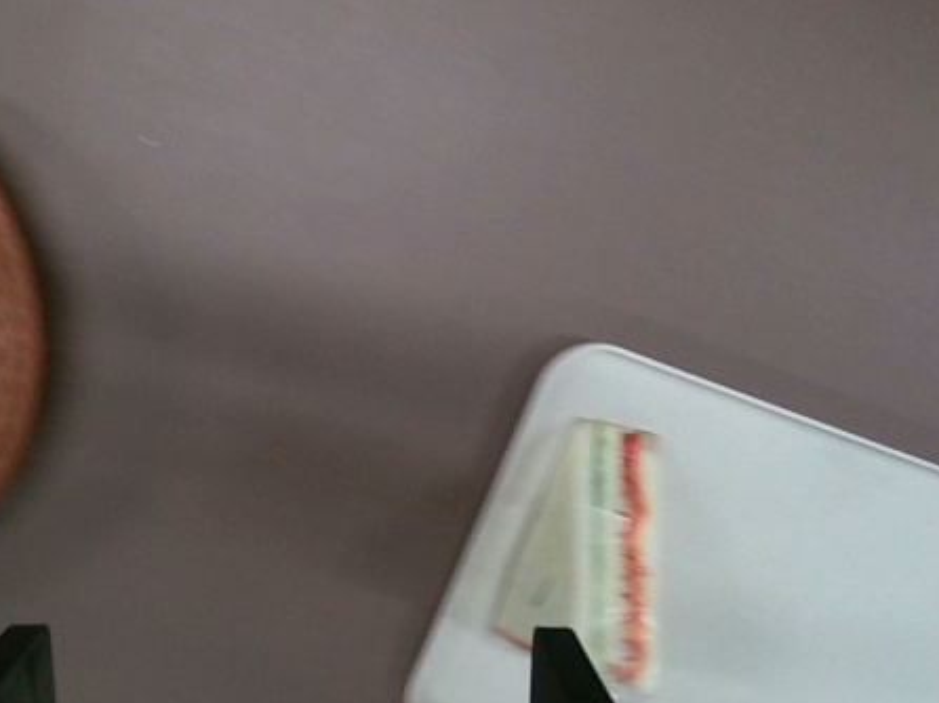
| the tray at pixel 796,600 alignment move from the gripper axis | right: 0.281 meters / down: 0.138 meters |
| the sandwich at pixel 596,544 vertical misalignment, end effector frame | down: 0.076 meters |
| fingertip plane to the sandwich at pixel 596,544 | 0.247 meters |
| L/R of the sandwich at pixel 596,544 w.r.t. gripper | right |
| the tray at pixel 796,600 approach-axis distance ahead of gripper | 0.313 meters |
